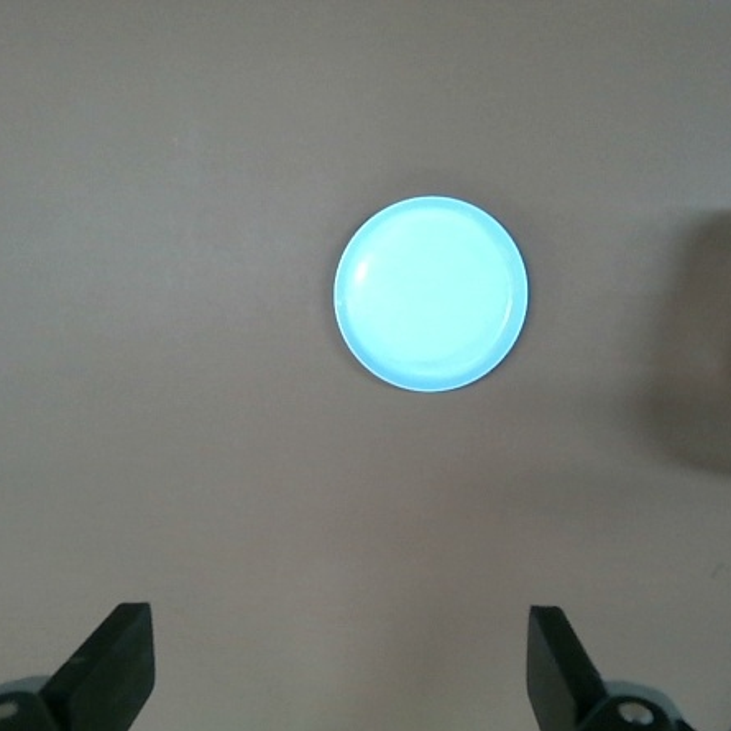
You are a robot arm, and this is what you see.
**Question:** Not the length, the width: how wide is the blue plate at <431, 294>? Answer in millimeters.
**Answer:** Best guess: 187 millimeters.

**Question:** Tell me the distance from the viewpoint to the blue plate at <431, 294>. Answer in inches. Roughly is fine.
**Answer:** It's roughly 25 inches from the lens.

